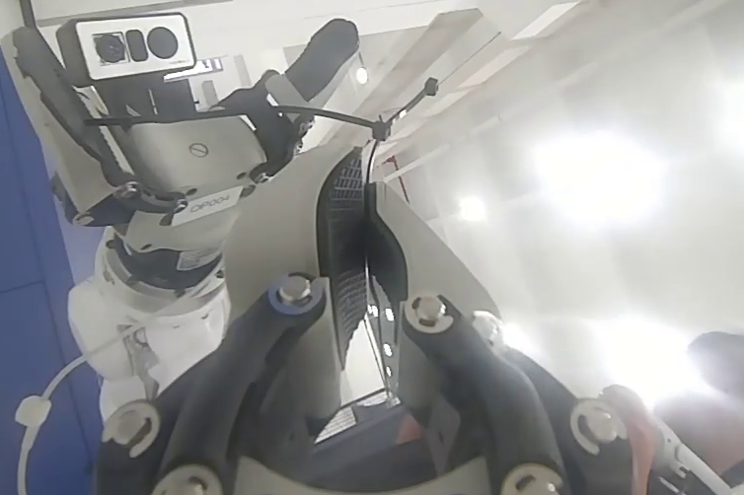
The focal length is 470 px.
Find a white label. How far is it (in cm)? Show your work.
Position in the image: (217, 202)
Edges: (172, 217), (240, 194)
Size in pixels = sqrt((240 - 172)**2 + (217 - 194)**2) = 72 px
Physical size ~ 3.2 cm
Depth = focal length * physical size / size in pixels = 470 * 3.2 / 72 = 20.9 cm
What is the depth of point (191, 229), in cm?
22.1
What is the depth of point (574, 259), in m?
7.216
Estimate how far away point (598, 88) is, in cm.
679.5
